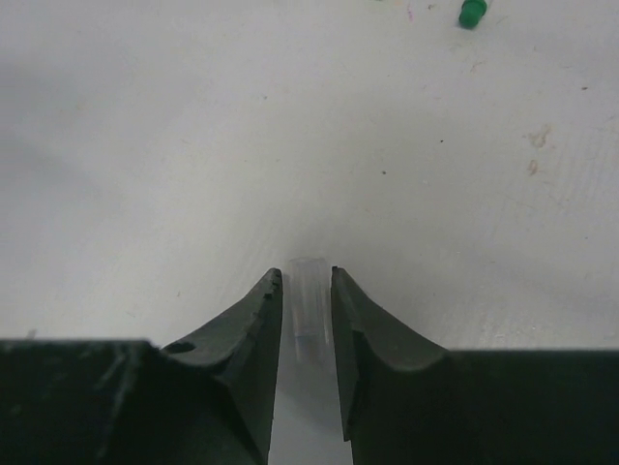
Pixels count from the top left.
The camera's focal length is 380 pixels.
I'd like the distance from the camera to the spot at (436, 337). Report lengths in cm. 13.2 cm
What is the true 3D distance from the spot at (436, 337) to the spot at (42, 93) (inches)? 9.3 in
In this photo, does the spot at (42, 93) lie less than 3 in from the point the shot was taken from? no
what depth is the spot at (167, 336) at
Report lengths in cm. 15.4 cm
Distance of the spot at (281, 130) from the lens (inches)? 6.6 in
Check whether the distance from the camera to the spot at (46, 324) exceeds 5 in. yes
